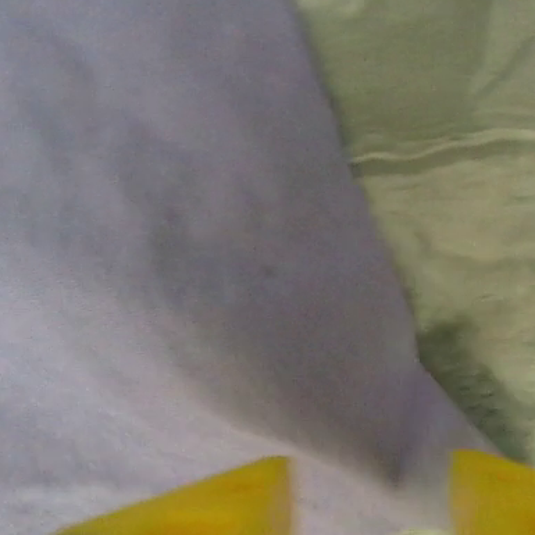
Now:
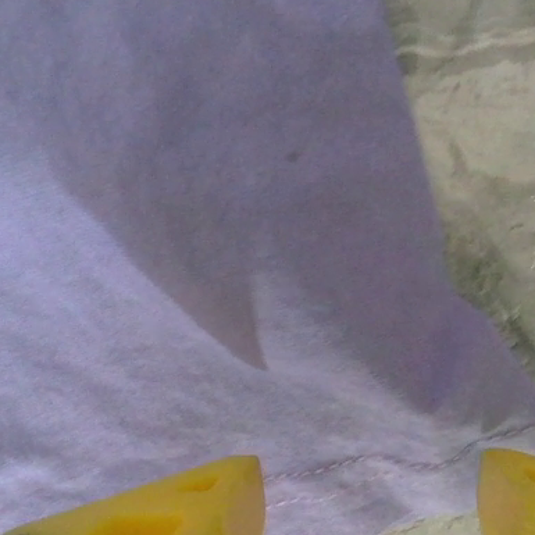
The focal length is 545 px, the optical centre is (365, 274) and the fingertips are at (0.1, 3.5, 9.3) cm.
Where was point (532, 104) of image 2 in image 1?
[491, 195]
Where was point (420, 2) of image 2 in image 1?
[377, 115]
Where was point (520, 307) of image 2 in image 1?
[493, 363]
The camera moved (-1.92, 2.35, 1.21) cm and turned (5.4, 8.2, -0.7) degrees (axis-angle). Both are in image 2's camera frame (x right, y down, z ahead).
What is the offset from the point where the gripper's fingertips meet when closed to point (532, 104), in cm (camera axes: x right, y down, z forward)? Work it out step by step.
Same point in image 1: (491, 195)
Lens distortion: small
Corrected for the turn = (491, 195) rotated by (-5.4, -8.2, 0.7) degrees = (411, 249)
Parallax in y = 249 - 104 = 145 px
Pixels from centre = 249 - 274 = -25 px
Depth = (focal length × move down - pixels from centre × move ahead) / parallax = (545 × 2.35 - (-25) × 1.21) / 145 = (1280.75 - (-30.25)) / 145 = 1311 / 145 = 9.0 cm
Right of the camera = (x - centre x) × depth / focal length = (532 - 365) × 9.0 / 545 = 2.8 cm
Down from the camera = (y - centre y) × depth / focal length = (104 - 274) × 9.0 / 545 = -2.8 cm
From the fingertips = (right, down, depth) - fingertips = (2.8, -2.8, 9.0) - (0.1, 3.5, 9.3) = (2.7, -6.3, -0.3) cm
If I closed now, would that point be between the fingertips? no
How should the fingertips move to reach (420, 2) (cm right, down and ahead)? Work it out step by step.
Same point in image 1: (377, 115)
Lens distortion: small
Corrected for the turn = (377, 115) rotated by (-5.4, -8.2, 0.7) degrees = (301, 168)
Parallax in y = 168 - 2 = 166 px
Pixels from centre = 168 - 274 = -106 px
Depth = (focal length × move down - pixels from centre × move ahead) / parallax = (545 × 2.35 - (-106) × 1.21) / 166 = (1280.75 - (-128.26)) / 166 = 1409.01 / 166 = 8.5 cm
Right of the camera = (x - centre x) × depth / focal length = (420 - 365) × 8.5 / 545 = 0.9 cm
Down from the camera = (y - centre y) × depth / focal length = (2 - 274) × 8.5 / 545 = -4.2 cm
From the fingertips = (right, down, depth) - fingertips = (0.9, -4.2, 8.5) - (0.1, 3.5, 9.3) = (0.8, -7.7, -0.8) cm
If I closed now, would that point be between the fingertips? no
